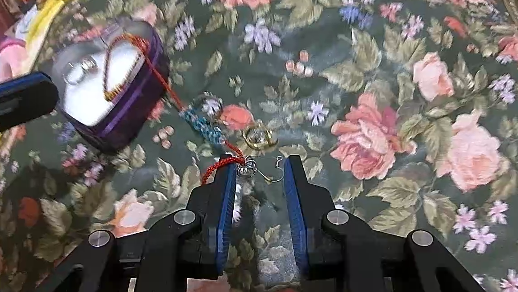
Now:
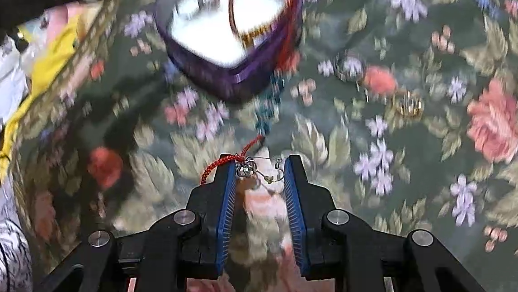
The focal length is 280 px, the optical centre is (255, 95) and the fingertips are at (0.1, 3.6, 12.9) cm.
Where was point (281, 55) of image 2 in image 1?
[147, 106]
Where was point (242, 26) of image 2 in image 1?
[110, 86]
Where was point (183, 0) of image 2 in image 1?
[69, 70]
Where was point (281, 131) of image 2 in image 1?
[145, 173]
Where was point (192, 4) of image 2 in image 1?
[77, 72]
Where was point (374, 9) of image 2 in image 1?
[231, 47]
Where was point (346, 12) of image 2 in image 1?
[206, 56]
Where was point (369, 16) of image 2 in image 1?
[224, 57]
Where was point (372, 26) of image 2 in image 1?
[228, 65]
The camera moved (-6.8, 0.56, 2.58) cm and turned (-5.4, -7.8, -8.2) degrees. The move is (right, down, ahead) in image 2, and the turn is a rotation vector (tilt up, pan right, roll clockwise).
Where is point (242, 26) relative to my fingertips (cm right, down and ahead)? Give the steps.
Match in image 1: (110, 86)
Lens distortion: too large to triangulate
Depth by eye ≈ 16.8 cm
Right of the camera ≈ -0.8 cm
Down from the camera ≈ -4.3 cm
From the fingertips = (right, down, depth) − fingertips = (-0.8, -4.3, 16.8) − (0.1, 3.6, 12.9) = (-0.9, -7.9, 3.9) cm
Between the fingers? no
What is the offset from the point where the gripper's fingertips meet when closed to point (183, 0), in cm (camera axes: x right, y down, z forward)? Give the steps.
Match in image 1: (69, 70)
Lens distortion: too large to triangulate
Depth by eye ≈ 19.2 cm
Right of the camera ≈ -5.2 cm
Down from the camera ≈ -7.0 cm
From the fingertips = (right, down, depth) − fingertips = (-5.2, -7.0, 19.2) − (0.1, 3.6, 12.9) = (-5.3, -10.6, 6.3) cm
Between the fingers? no
